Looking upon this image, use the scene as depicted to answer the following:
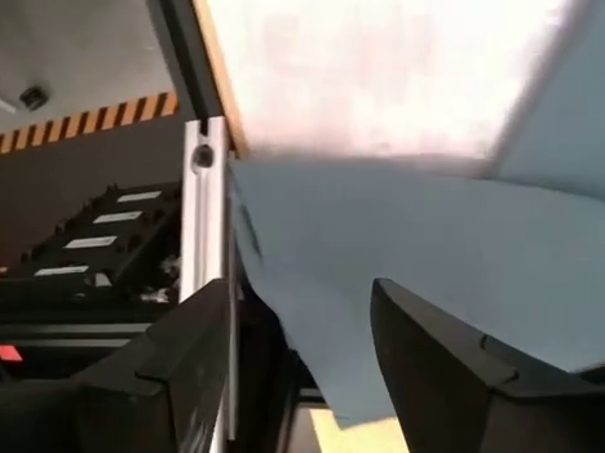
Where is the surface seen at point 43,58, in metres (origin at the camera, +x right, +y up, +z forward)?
(-0.631, 0.410, 0.948)

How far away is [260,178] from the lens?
0.199m

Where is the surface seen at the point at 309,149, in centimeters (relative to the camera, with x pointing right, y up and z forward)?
(0.3, 3.6, 19.5)

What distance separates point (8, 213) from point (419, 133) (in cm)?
142.7

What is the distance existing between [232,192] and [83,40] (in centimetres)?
96.0

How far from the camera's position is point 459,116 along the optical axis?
0.179 m

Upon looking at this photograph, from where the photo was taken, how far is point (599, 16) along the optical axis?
0.509 feet

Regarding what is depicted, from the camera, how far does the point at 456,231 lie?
0.663 feet

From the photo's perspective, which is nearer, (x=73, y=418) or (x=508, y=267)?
(x=73, y=418)

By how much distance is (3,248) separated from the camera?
131.3 centimetres

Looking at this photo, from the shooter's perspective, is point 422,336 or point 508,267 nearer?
point 422,336

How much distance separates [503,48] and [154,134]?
0.980 metres

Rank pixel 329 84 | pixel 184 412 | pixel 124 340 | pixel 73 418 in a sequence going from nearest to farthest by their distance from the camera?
pixel 73 418 < pixel 184 412 < pixel 329 84 < pixel 124 340

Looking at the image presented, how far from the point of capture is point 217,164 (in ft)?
0.621

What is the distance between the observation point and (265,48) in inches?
6.86

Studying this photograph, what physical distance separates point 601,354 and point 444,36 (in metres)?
0.158

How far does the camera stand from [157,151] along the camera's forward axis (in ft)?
3.420

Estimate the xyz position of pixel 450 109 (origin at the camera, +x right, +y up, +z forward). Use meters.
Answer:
(0.060, 0.048, 0.177)

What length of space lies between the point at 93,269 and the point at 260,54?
0.195 m

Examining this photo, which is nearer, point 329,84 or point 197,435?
point 197,435

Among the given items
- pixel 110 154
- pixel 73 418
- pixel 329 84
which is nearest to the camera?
pixel 73 418

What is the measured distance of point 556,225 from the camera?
19.5 cm

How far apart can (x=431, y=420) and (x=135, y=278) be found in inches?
9.85
